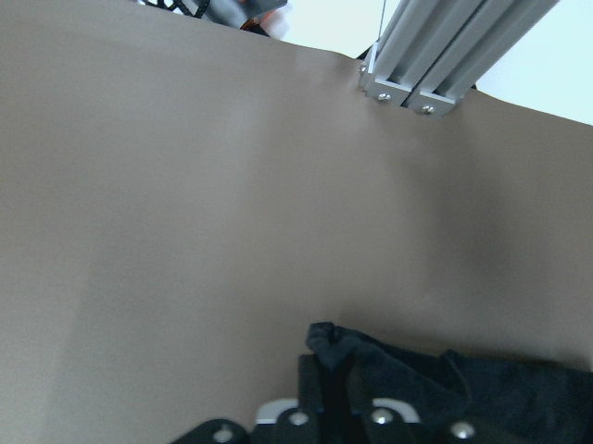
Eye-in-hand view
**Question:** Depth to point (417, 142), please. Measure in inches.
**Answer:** 12.2 inches

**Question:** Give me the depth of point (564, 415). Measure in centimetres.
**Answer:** 24.3 centimetres

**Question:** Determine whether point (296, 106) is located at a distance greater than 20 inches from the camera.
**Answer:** no

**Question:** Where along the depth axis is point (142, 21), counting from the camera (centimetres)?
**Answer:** 30.2 centimetres

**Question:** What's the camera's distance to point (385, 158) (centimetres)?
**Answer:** 30.4 centimetres

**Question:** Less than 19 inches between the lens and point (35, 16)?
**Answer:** yes

